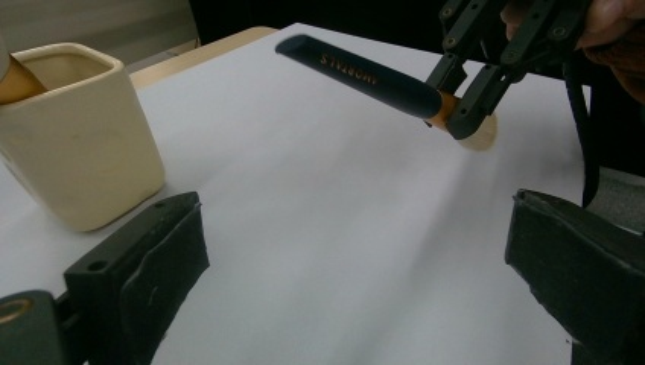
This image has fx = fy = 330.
more distant: the spot at pixel (x=472, y=119) or the spot at pixel (x=451, y=307):
The spot at pixel (x=451, y=307)
more distant: the spot at pixel (x=321, y=113) or the spot at pixel (x=76, y=219):
The spot at pixel (x=321, y=113)
depth at the spot at pixel (x=446, y=317):
20.6 centimeters
